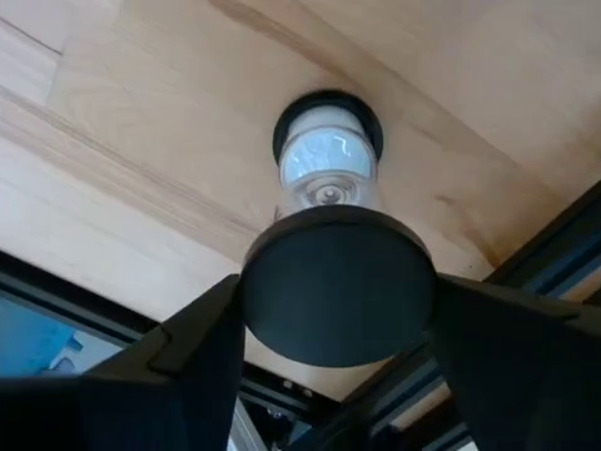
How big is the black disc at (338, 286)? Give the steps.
Physical size ≈ 4.4 cm
Endpoints: (238, 286), (435, 286)
Apparent size = 435 - 238 = 197 px
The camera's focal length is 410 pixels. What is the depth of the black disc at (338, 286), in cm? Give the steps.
Distance = focal length · physical size / apparent size = 410 · 4.4 / 197 = 9.2 cm
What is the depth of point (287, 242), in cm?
8.6
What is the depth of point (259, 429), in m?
0.261
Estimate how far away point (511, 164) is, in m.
0.180
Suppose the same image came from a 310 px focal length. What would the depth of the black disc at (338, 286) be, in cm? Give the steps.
Distance = focal length · physical size / apparent size = 310 · 4.4 / 197 = 6.9 cm
